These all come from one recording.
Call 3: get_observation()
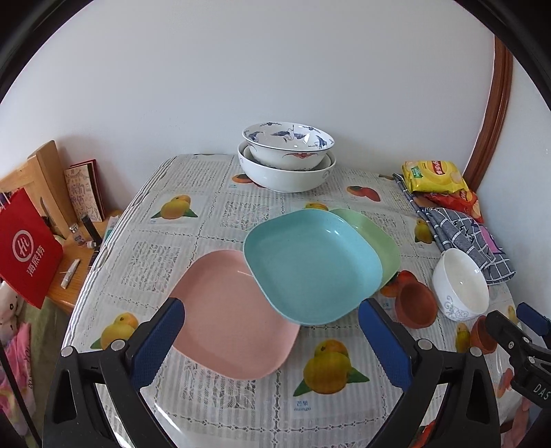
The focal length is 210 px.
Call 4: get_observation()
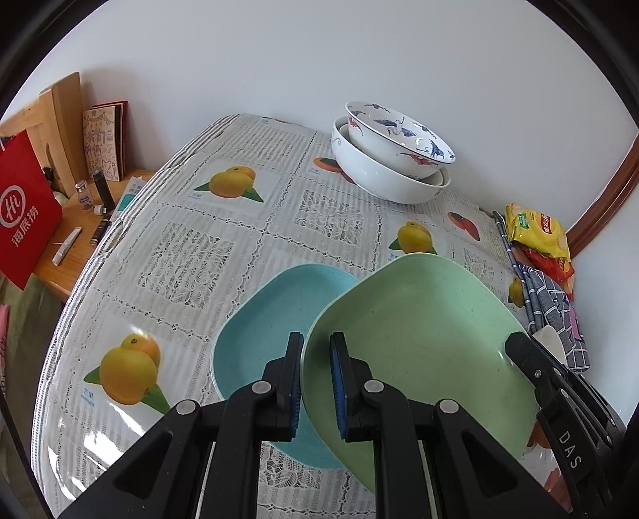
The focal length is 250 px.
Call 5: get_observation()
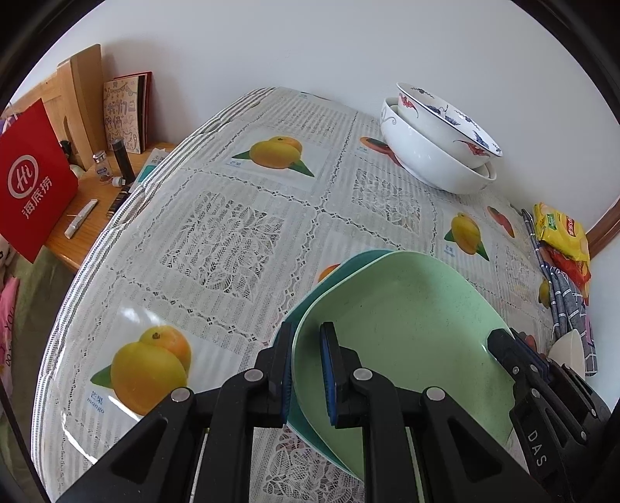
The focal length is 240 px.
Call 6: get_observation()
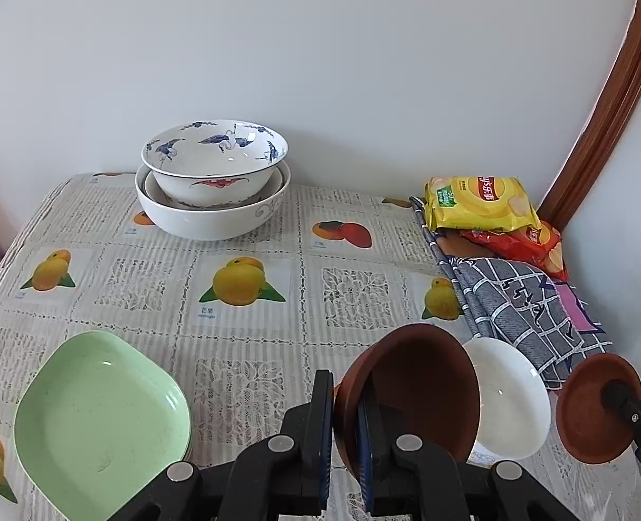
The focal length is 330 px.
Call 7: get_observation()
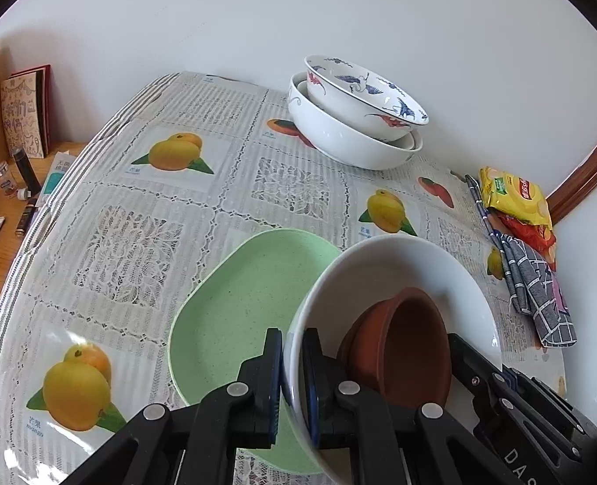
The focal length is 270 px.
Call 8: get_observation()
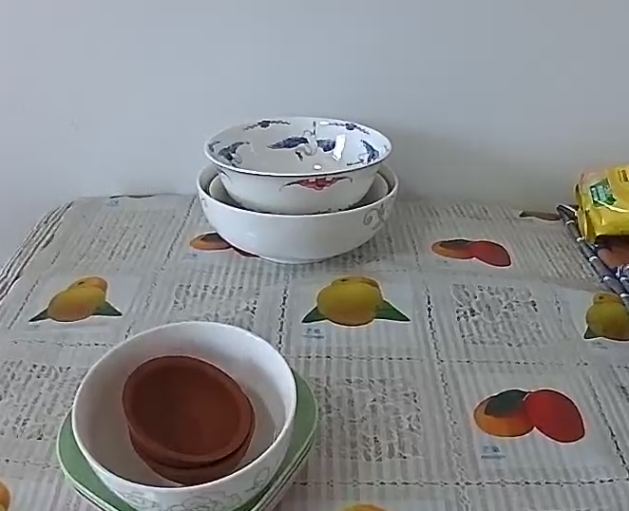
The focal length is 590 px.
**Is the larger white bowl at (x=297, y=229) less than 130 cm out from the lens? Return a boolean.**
true

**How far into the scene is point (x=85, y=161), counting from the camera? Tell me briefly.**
Its depth is about 68.0 cm.

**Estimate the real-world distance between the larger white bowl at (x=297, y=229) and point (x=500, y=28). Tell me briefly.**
~35.1 cm

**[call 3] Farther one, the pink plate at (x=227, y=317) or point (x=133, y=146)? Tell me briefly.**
The more distant is point (x=133, y=146).

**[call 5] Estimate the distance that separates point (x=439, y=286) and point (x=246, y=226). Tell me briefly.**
That's roughly 15.5 cm.

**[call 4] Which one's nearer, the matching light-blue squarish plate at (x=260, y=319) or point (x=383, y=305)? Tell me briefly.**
Pretty sure it's point (x=383, y=305).

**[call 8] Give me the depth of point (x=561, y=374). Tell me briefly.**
Close to 42.7 cm.

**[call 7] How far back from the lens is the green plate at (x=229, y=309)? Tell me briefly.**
It's 17.2 cm away.

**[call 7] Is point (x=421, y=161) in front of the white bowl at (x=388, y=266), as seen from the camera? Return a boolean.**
false

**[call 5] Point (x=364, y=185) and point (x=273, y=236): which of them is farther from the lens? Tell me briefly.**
Probably point (x=364, y=185).

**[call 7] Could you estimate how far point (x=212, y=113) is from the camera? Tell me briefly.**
Somewhere near 31.6 cm.

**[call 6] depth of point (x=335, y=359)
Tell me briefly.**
It's about 29.7 cm away.

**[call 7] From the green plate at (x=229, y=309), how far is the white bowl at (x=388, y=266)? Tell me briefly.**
About 10.5 cm.

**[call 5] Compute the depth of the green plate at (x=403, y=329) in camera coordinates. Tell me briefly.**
Looks like 14.1 cm.

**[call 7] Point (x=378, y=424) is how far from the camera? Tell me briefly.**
That's 5.8 cm.

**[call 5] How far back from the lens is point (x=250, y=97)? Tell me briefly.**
Looks like 30.7 cm.

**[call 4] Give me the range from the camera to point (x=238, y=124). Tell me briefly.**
Around 36.2 cm.

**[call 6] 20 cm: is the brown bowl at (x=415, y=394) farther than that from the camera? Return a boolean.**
false

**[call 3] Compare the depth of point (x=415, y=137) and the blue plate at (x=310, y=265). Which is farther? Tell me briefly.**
I'd go with point (x=415, y=137).

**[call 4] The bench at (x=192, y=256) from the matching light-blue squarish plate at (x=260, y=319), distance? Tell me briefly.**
That's roughly 9.5 cm.

